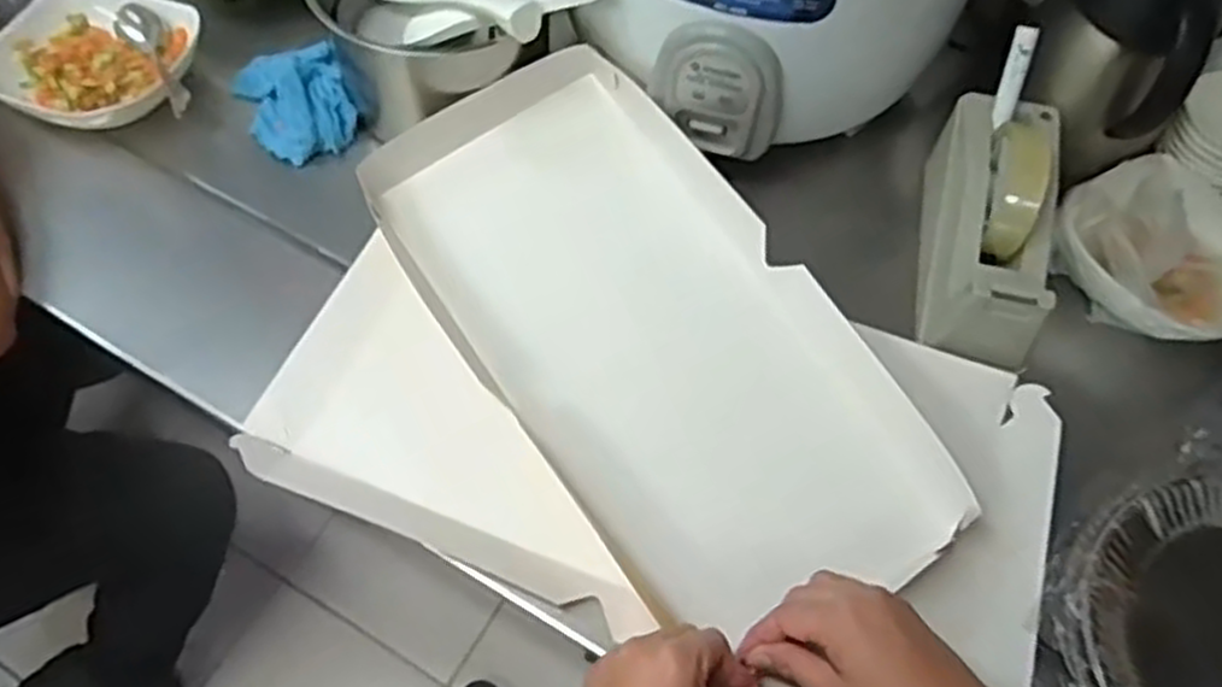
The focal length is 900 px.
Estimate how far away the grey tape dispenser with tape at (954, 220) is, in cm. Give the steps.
Endpoints: (993, 96), (980, 362)
Real size ~ 19.7 cm
Apparent size = sqrt((993 - 980)**2 + (362 - 96)**2) = 266 px
Distance from the camera = focal length * real size / apparent size = 900 * 19.7 / 266 = 66.7 cm
